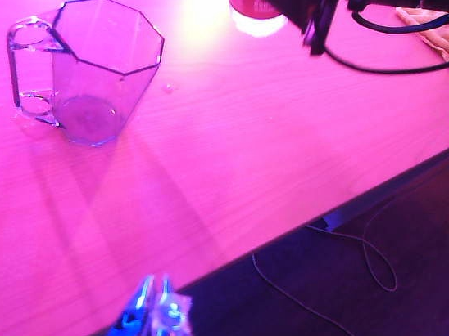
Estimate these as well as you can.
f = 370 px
**Question:** Which side of the fingers is the mug seen at (84, 69) on, and how far over? I need it in millimeters. Positive means left.
**Answer:** 67

**Question:** How far does the arm still need to advance before the fingertips are even with the mug seen at (84, 69)? I need it in millimeters.
**Answer:** 181

